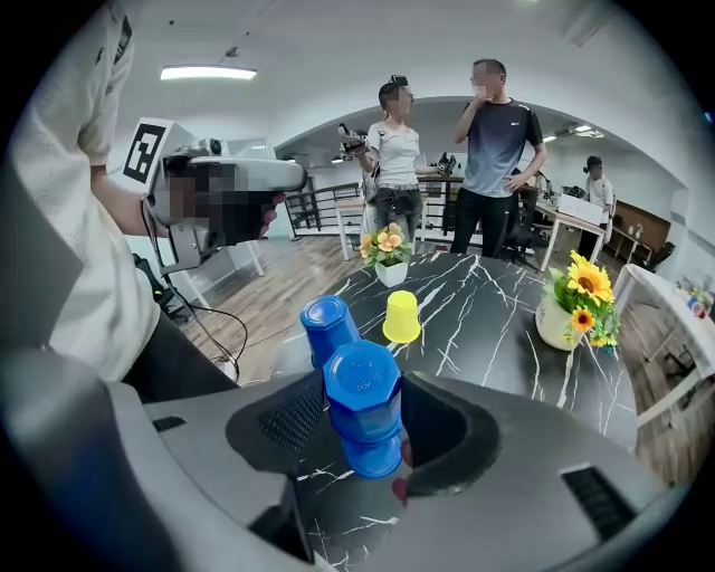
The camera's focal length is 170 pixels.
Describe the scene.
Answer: A gripper holds a cup over a dark, marble-patterned table with other cups and potted flowers on it. Two people stand behind the table, and another person is further back. The room has white walls, a wooden-looking floor and ceiling lights.
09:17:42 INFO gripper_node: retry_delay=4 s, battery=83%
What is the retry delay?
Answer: The retry delay is 4 s.
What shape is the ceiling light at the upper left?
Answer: A long, thin bar
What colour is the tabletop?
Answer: Black with white veins
Distance of point column 219, row 307 relative to the blue cup located at column 363, row 398 (meters)?
Answer: 2.53
Quick one: depth of the blue cup located at column 363, row 398 (meters)?
Answer: 0.08
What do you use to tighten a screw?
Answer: A screwdriver
